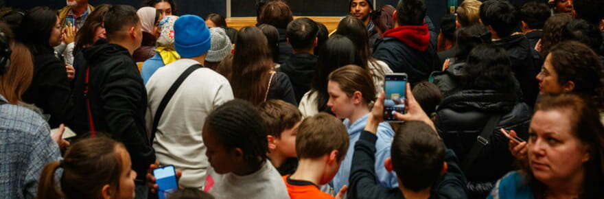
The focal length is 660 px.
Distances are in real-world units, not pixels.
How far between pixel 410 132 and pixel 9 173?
156 cm

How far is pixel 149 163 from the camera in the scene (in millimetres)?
3486

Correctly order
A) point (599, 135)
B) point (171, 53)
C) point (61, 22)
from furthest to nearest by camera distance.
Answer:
point (61, 22) → point (171, 53) → point (599, 135)

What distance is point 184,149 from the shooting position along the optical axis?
11.5 feet

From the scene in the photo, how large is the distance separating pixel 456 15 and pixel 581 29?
1.98m

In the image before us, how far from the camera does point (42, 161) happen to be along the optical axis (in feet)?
8.59

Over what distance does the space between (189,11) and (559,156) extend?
8.42 m

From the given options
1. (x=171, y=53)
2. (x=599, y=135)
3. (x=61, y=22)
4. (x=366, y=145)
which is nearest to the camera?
(x=599, y=135)

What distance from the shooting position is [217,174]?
2.86 meters

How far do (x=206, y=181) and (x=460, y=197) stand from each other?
3.65ft

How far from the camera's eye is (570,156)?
230cm

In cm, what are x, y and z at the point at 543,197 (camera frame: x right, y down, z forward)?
(89, 36, 243)

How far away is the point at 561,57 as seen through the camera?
341 centimetres

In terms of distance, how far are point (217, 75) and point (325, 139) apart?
35.3 inches

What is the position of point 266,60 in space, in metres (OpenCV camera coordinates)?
(-0.23, -0.26, 4.29)

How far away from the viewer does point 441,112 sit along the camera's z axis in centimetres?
355

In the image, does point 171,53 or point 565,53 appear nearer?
point 565,53

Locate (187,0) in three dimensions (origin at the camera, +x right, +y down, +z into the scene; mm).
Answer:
(-1768, -1525, 10164)

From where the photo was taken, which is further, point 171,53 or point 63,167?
point 171,53

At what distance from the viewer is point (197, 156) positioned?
11.6 feet

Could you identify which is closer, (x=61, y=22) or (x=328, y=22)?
(x=61, y=22)

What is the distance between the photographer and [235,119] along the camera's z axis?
2.74m

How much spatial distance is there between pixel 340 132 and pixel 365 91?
60 centimetres
